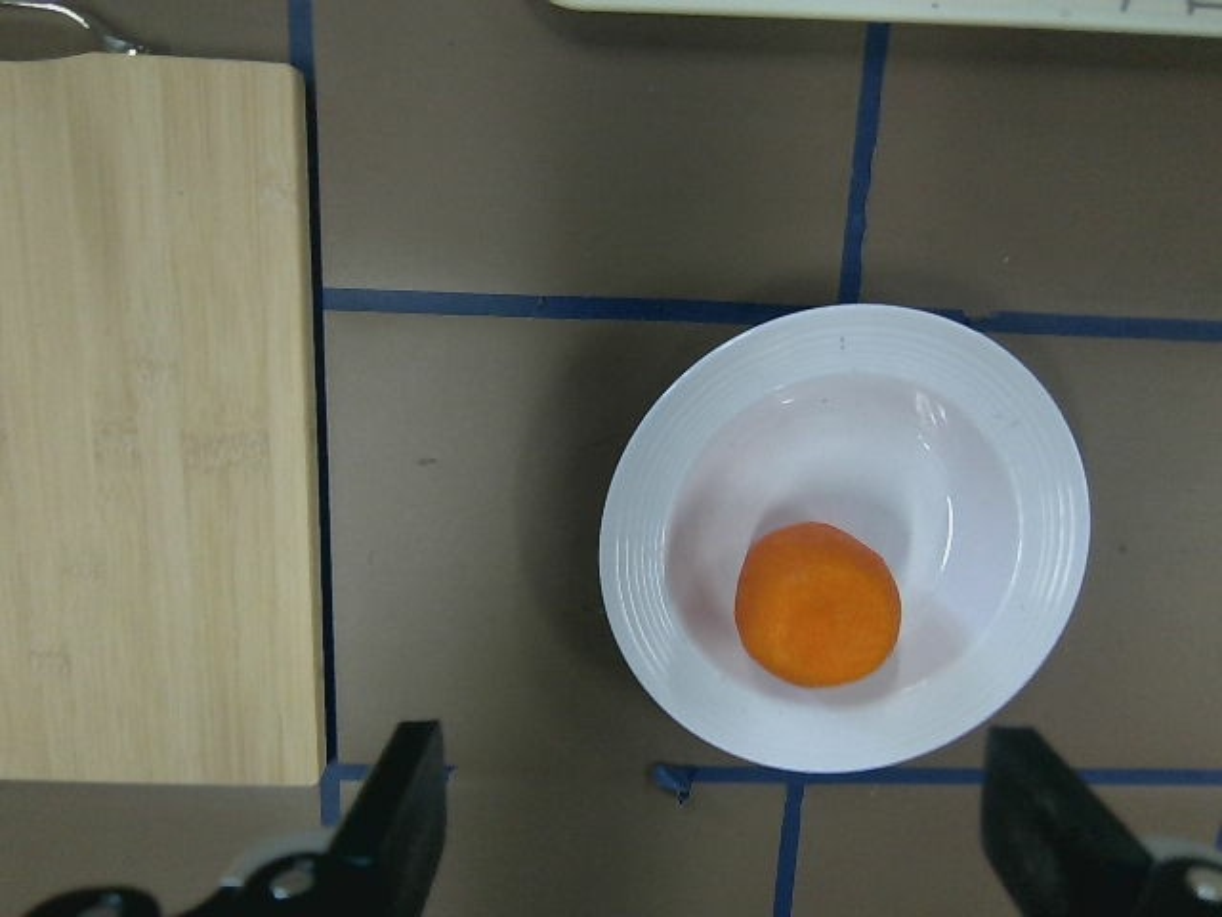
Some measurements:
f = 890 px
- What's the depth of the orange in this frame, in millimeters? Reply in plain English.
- 363 millimetres or so.
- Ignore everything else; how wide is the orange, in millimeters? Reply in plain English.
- That'd be about 69 millimetres.
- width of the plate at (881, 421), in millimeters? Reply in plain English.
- Approximately 219 millimetres.
